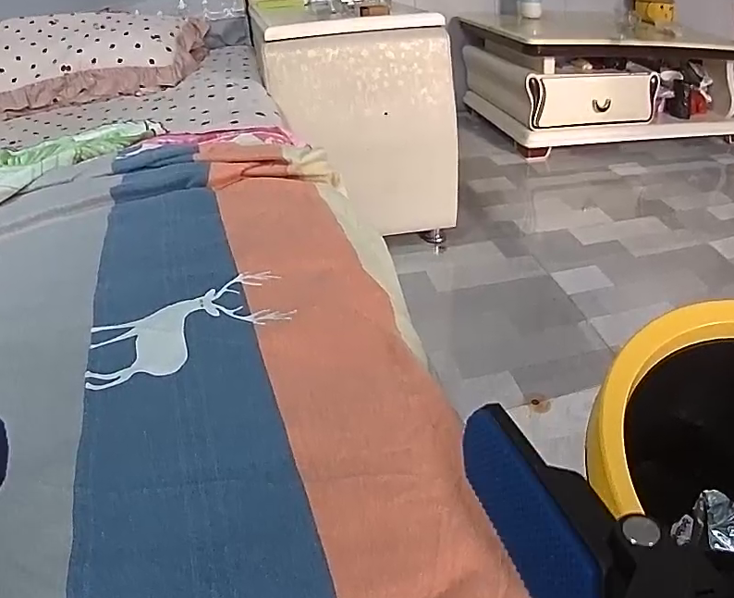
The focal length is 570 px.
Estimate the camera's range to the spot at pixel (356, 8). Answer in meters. Close to 1.361m.
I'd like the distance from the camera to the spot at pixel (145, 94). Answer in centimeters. It's roughly 140.5cm from the lens.
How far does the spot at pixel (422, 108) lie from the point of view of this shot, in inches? It's roughly 52.3in from the lens.
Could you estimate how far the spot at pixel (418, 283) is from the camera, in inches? I'd say 54.9in.
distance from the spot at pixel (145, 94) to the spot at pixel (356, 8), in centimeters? Looks like 62.7cm.
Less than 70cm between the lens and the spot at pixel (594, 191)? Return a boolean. false
